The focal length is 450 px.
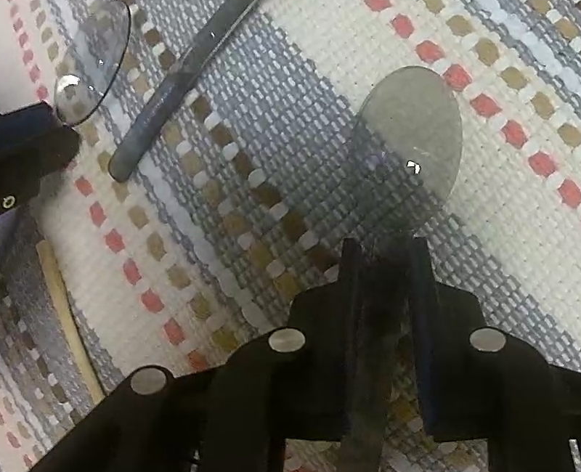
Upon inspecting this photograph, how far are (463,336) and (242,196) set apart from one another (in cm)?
8.5

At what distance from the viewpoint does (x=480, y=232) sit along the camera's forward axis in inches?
4.91

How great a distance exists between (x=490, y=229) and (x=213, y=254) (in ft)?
0.288

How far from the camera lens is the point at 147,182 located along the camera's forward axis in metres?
0.153

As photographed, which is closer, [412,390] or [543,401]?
[543,401]

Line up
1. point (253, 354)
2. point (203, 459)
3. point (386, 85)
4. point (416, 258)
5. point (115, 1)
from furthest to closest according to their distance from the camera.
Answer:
point (115, 1) > point (386, 85) > point (416, 258) > point (253, 354) > point (203, 459)

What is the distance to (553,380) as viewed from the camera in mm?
66

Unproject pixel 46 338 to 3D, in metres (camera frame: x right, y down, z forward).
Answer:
(-0.104, 0.047, 0.166)

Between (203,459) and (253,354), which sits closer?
(203,459)

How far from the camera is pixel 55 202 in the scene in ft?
0.543

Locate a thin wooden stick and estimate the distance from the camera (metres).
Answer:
(69, 322), 0.160 metres

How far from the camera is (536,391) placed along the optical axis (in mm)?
65

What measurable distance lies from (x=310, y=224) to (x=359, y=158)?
0.025 meters

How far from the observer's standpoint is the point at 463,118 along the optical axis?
0.414 feet

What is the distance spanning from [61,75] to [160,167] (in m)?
0.072

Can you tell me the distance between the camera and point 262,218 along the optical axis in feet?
0.466

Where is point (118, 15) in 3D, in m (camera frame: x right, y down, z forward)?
(-0.077, -0.086, 0.162)

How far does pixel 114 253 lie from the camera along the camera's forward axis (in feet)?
0.514
